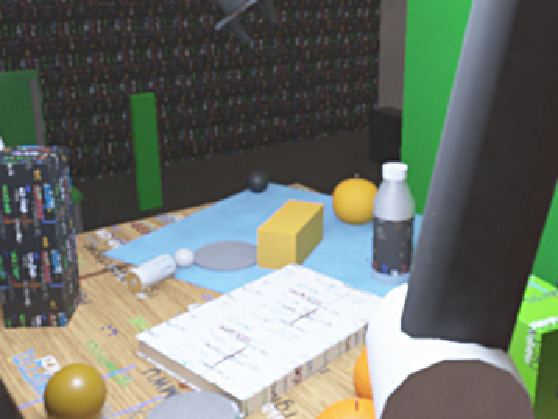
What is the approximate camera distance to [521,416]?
38.0 centimetres

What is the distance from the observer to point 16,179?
2.593ft

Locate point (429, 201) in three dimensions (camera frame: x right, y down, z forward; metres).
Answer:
(0.083, -0.004, 0.385)

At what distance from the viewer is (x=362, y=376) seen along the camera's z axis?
0.654 meters

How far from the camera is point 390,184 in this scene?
896 mm

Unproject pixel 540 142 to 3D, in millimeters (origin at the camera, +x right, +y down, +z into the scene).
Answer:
(130, -33, 342)

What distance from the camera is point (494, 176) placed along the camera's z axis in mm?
350

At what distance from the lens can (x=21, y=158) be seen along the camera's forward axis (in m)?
0.802

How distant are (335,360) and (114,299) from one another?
31.0cm

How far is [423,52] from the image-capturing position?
4.527ft

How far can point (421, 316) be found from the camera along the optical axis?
392 millimetres

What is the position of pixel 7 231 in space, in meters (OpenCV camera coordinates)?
(-0.303, 0.024, 0.812)

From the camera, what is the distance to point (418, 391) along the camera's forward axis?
14.87 inches
